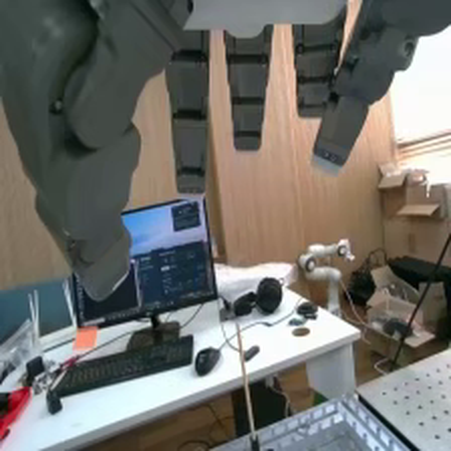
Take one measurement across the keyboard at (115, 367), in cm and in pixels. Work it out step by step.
Real size ≈ 43.9 cm
Edge pixels: (59, 382), (192, 349)
Size in pixels = √((192 - 59)² + (382 - 349)²) = 137 px
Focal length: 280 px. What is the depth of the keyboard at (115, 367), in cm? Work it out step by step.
Distance = focal length · real size / size in pixels = 280 · 43.9 / 137 = 89.7 cm
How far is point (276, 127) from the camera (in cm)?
290.0
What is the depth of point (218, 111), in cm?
271.3
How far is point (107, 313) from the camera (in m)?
1.073
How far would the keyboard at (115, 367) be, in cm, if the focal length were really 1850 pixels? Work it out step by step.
Distance = focal length · real size / size in pixels = 1850 · 43.9 / 137 = 592.8 cm
